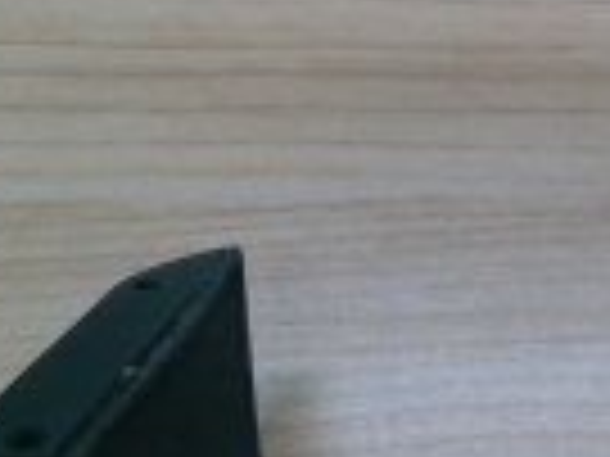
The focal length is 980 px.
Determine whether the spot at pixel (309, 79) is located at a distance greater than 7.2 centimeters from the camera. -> Yes.
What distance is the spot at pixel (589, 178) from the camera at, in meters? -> 0.118 meters.
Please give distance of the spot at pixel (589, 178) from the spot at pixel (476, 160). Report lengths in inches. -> I get 0.6 inches.
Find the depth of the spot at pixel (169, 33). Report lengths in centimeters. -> Depth: 14.3 centimeters.
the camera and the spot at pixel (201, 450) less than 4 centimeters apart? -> No.
